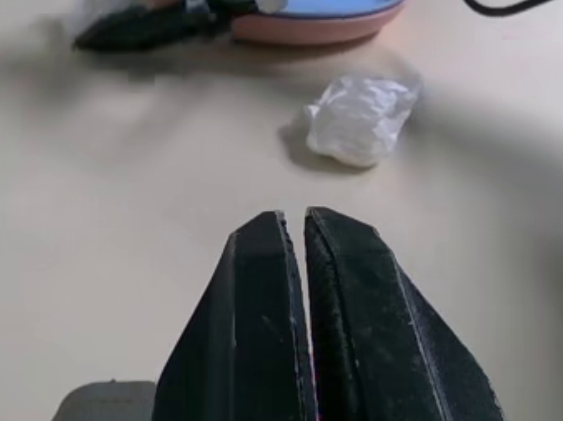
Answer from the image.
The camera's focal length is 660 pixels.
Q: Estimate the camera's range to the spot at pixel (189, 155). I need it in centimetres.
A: 29 centimetres.
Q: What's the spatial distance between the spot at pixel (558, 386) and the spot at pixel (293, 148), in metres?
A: 0.15 metres.
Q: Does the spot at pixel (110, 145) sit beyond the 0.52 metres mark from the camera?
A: No.
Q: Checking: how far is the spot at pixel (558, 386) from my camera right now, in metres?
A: 0.22 metres.
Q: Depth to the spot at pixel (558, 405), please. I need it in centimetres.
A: 22 centimetres.
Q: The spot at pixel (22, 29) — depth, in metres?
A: 0.37 metres.
